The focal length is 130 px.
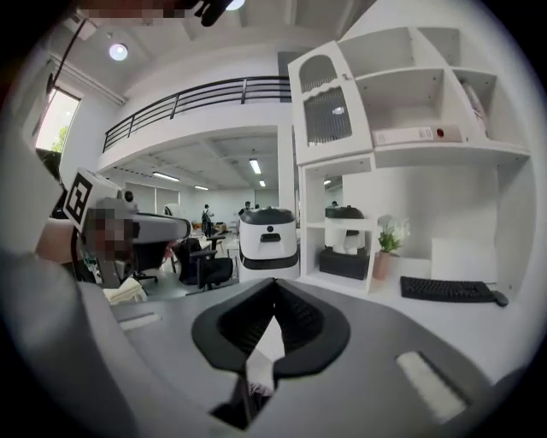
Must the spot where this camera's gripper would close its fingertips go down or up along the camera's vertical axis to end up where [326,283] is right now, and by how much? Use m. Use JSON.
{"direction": "down", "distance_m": 0.235}

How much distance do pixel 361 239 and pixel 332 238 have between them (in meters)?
0.363

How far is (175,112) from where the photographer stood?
175.8 cm

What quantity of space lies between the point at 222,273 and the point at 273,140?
2649 mm

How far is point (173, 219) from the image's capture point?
137mm

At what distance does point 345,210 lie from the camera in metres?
1.126

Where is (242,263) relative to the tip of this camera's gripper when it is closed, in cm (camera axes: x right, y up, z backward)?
(-29.5, -38.4, -99.4)

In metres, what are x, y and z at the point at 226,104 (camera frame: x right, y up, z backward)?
(-0.889, 1.980, -1.799)

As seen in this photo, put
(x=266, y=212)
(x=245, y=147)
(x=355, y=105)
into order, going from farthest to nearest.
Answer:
(x=245, y=147) → (x=266, y=212) → (x=355, y=105)

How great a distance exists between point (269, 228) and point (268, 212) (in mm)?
139

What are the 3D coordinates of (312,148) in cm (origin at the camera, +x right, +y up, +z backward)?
(14.7, 27.0, -47.4)

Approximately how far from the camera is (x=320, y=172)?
56.2 centimetres

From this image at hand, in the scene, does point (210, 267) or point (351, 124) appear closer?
point (351, 124)

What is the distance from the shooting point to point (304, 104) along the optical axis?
0.467 m

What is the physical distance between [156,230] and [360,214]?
143.9 centimetres

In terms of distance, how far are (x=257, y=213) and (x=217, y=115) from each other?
6.136ft

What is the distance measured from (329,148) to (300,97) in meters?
0.314

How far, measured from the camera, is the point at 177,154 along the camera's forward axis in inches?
101.35

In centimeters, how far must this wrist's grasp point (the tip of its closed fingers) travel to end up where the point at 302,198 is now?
47.0

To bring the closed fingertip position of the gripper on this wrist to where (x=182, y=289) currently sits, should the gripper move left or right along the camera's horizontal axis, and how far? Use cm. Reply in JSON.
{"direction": "left", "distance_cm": 122.5}

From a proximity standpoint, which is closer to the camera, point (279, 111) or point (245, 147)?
point (279, 111)

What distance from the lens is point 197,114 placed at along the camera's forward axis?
164.4 cm

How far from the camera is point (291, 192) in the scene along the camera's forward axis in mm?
1813

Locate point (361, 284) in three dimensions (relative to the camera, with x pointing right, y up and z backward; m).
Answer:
(0.349, -0.282, -0.434)

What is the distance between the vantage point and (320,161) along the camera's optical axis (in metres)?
0.470

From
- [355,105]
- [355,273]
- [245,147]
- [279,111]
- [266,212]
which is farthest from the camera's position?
[245,147]

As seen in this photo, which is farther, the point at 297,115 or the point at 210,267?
the point at 210,267
